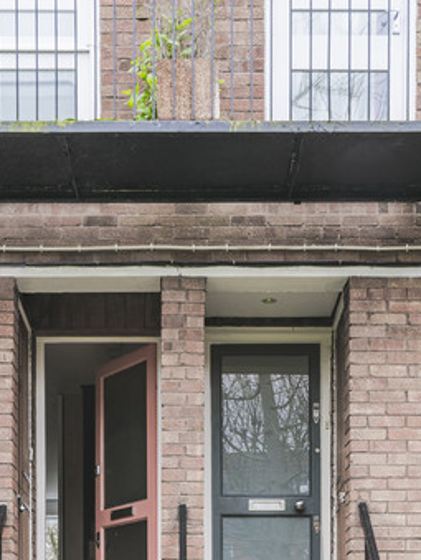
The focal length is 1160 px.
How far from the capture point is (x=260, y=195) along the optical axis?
6.36 meters

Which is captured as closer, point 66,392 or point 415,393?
point 415,393

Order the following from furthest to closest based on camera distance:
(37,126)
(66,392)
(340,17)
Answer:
(66,392) → (340,17) → (37,126)

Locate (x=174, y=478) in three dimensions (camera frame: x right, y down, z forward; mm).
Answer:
(-197, 1077, 6247)

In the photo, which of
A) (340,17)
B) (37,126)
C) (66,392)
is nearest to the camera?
(37,126)

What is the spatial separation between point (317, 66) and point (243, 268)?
126 cm

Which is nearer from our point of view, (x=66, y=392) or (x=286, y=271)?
(x=286, y=271)

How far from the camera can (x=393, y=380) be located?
248 inches

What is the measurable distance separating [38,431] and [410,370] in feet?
8.26

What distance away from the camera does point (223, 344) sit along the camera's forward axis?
24.5 ft

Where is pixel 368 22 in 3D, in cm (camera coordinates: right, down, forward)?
(86, -140, 647)

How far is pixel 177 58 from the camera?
6251 mm

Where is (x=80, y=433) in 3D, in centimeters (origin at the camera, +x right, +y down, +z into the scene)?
(-104, 122, 915)

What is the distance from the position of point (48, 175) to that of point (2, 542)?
196 centimetres

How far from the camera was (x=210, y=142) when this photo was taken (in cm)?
575

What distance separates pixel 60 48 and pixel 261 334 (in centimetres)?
217

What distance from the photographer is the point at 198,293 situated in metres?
6.44

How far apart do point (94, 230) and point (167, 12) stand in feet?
4.21

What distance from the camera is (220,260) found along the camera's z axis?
6444mm

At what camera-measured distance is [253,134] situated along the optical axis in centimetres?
563

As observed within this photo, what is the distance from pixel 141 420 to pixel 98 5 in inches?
103

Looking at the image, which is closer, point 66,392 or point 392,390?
point 392,390

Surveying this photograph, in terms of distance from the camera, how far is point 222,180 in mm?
6228
